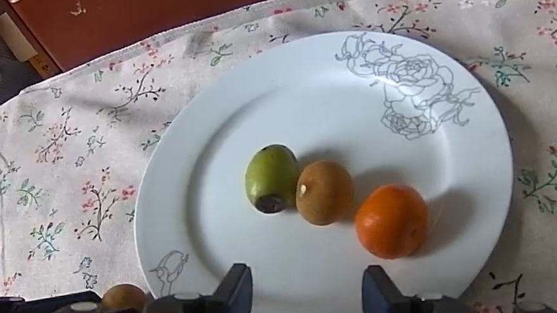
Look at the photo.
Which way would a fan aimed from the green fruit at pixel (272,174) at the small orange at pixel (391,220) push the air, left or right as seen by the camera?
Right.
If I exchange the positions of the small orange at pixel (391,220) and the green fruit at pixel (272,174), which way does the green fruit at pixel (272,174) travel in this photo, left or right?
Right.
